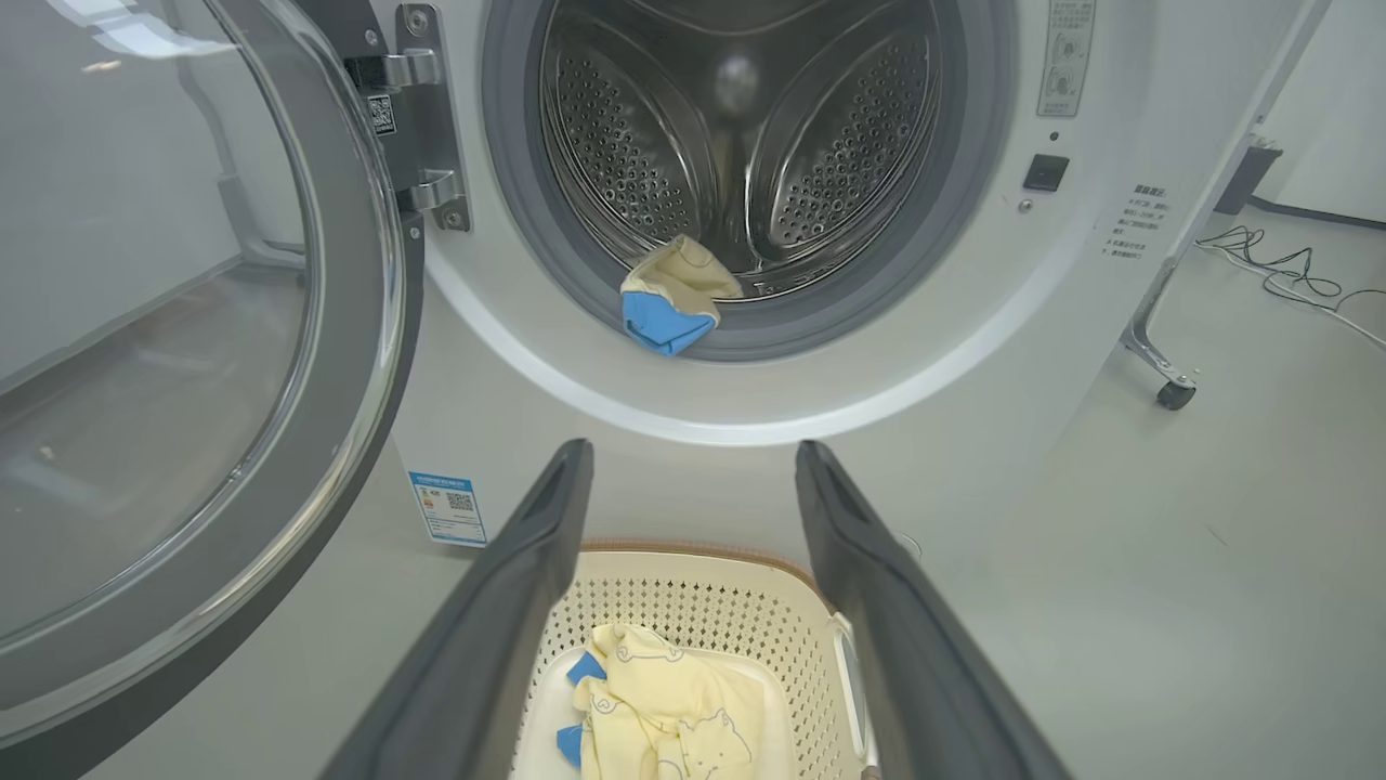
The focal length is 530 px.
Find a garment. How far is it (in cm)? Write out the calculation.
Position in the image: (677, 298)
Opposite edges: (641, 260), (707, 333)
Size in the image = √((707 - 641)² + (333 - 260)²) = 98 px
Actual size ≈ 8.0 cm
Distance = focal length · actual size / size in the image = 530 · 8.0 / 98 = 43.3 cm
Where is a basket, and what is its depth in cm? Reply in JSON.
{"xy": [759, 606], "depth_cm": 49.0}
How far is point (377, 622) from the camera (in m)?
0.542
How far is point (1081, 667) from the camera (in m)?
0.540
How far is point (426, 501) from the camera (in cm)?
54.2
